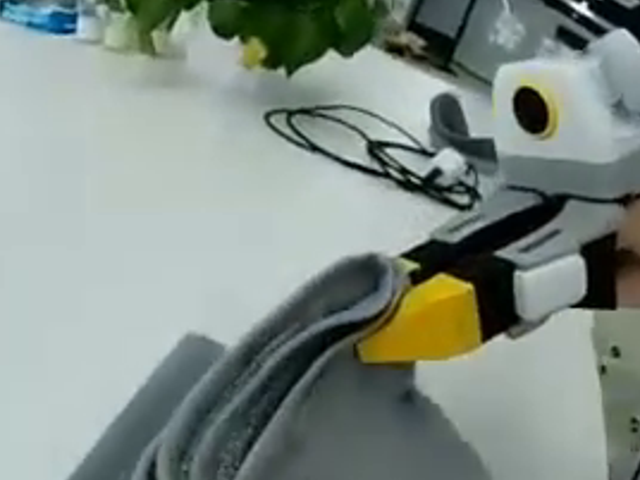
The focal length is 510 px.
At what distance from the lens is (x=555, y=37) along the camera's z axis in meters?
5.784

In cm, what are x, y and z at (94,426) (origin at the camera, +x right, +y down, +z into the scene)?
(-10.2, 8.5, 20.4)

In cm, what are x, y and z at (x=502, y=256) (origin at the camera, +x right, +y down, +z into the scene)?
(7.5, 0.5, 19.7)

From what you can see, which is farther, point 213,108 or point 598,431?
point 213,108

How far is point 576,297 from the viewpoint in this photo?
18.6 centimetres

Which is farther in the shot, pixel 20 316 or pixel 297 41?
pixel 297 41

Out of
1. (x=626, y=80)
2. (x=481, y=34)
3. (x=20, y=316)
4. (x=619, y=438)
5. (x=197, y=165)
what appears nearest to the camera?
(x=626, y=80)

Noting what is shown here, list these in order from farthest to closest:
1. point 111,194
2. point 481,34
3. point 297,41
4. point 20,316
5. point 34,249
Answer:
point 481,34 → point 297,41 → point 111,194 → point 34,249 → point 20,316

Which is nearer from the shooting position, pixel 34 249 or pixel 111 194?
pixel 34 249

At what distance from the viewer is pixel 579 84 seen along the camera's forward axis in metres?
0.199

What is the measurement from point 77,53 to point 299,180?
0.390m

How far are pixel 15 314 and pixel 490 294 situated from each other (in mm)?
234

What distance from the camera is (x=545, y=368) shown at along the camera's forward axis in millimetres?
416

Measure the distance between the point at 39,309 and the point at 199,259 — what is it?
0.395ft

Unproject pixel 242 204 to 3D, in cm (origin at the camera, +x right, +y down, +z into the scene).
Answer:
(-6.5, -3.1, 42.6)

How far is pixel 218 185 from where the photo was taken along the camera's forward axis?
438 millimetres

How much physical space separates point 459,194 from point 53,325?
1.791 ft

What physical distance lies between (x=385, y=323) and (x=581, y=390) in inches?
13.41

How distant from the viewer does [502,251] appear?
203mm

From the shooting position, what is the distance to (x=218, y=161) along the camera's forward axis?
0.478 meters

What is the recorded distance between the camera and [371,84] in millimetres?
1083

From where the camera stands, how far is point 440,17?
617.5 cm

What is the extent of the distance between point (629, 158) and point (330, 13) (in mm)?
474
